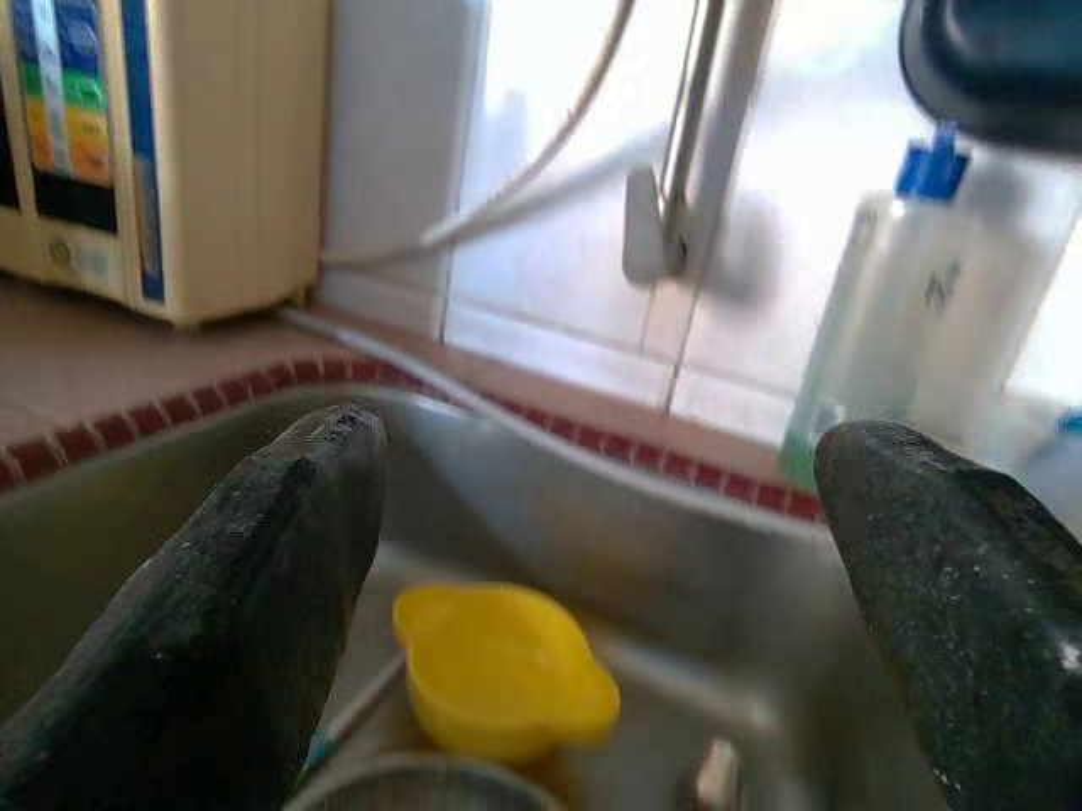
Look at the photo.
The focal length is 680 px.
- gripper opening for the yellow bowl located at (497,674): 111 mm.
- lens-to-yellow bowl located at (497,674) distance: 402 mm.
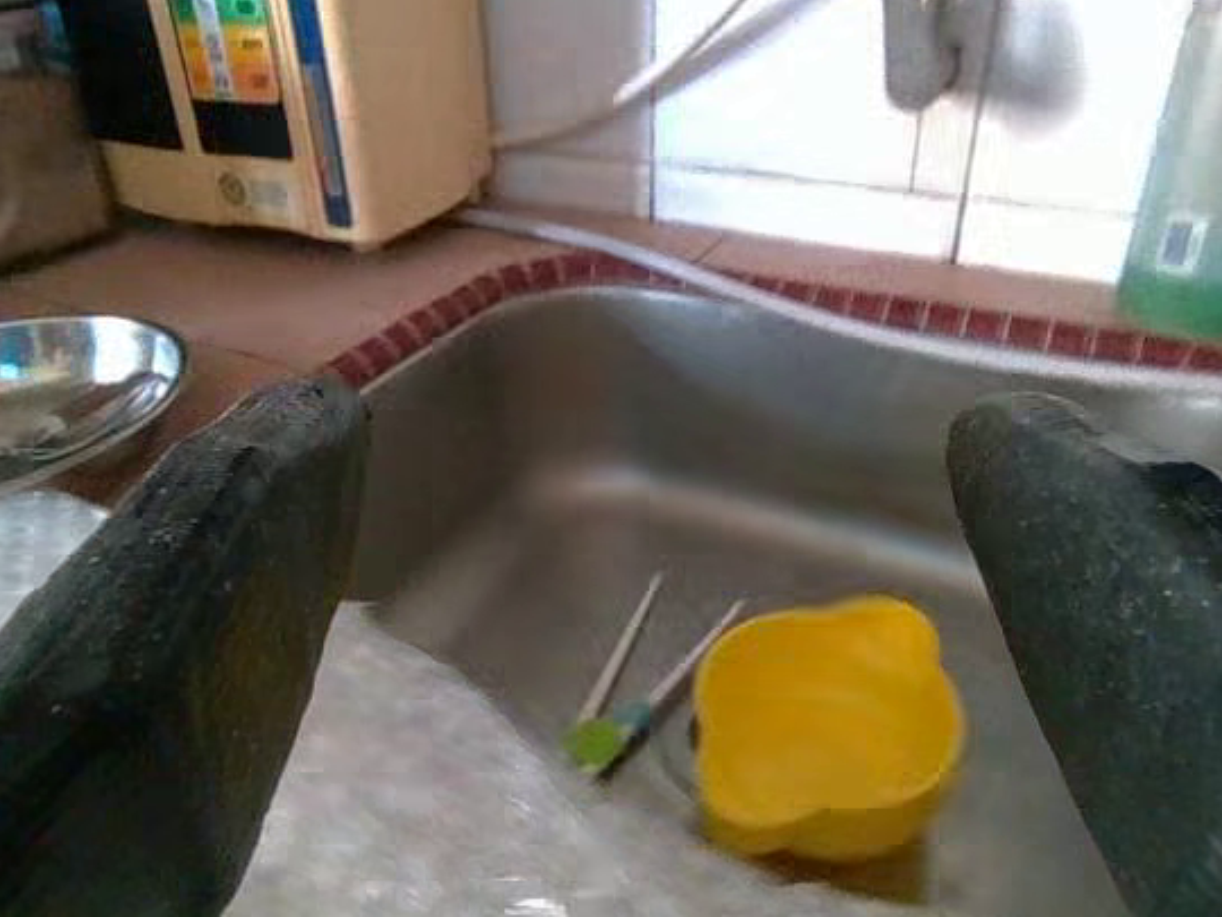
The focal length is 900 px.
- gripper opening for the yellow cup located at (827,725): 111 mm.
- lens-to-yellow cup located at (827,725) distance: 408 mm.
